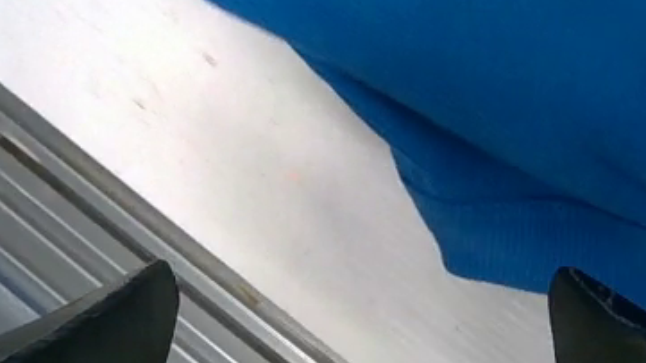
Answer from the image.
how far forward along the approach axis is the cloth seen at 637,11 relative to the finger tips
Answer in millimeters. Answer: 37
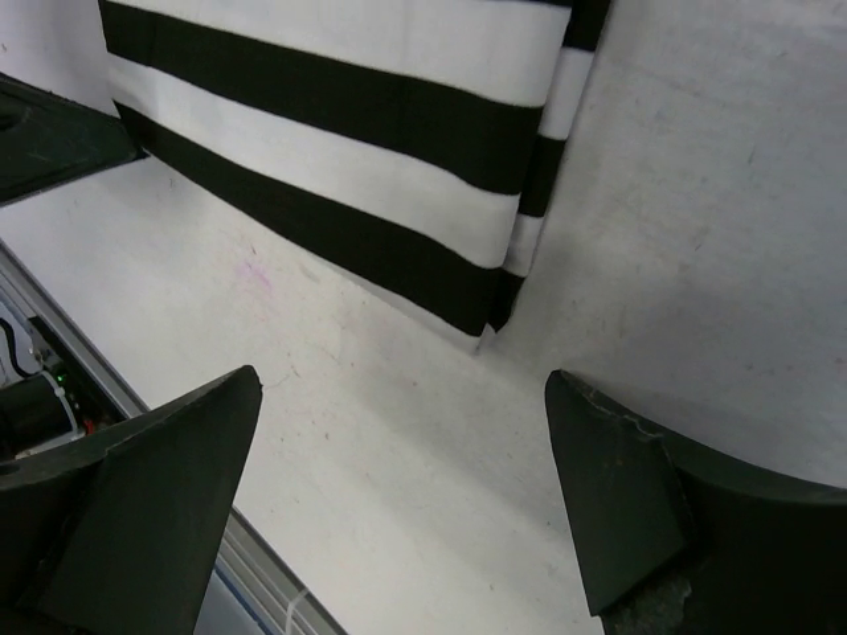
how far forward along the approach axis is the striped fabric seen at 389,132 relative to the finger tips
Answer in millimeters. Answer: 59
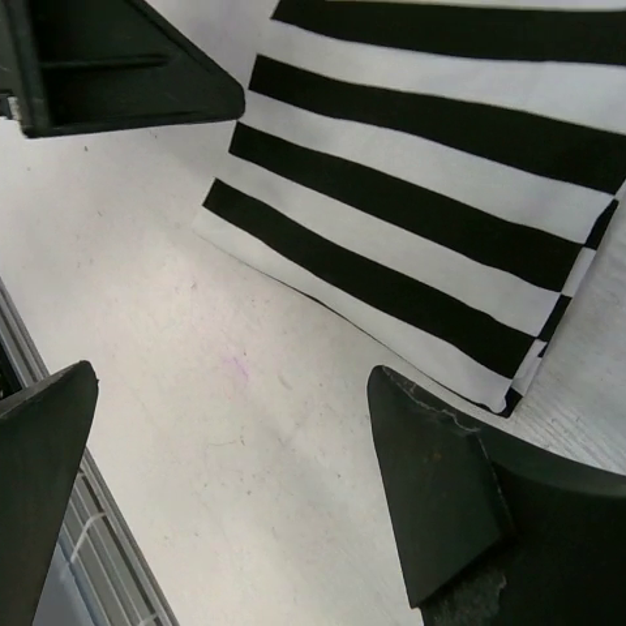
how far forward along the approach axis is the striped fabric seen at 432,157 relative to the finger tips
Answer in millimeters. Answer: 136
